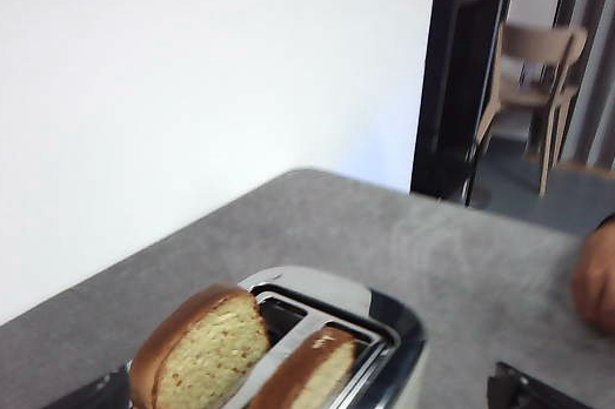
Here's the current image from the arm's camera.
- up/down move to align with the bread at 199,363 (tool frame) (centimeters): down: 9.3
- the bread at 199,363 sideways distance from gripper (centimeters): left: 6.9
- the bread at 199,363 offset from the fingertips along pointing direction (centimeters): 17.0
